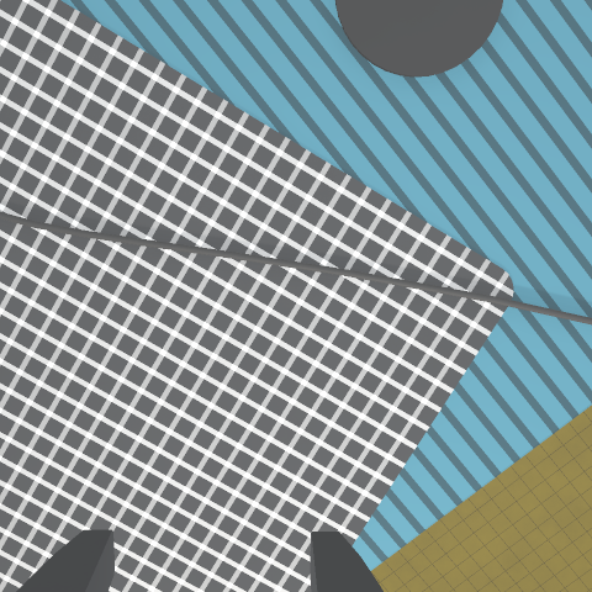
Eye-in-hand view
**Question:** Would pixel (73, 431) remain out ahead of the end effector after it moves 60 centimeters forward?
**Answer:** No

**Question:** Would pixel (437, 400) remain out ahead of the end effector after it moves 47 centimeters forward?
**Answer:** No

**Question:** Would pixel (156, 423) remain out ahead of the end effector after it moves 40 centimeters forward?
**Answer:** No

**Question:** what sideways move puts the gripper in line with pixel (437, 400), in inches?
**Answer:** Right 4.0 inches

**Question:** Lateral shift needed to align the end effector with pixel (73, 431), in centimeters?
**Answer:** Left 10.1 centimeters

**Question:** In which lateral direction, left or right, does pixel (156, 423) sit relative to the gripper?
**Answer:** Left

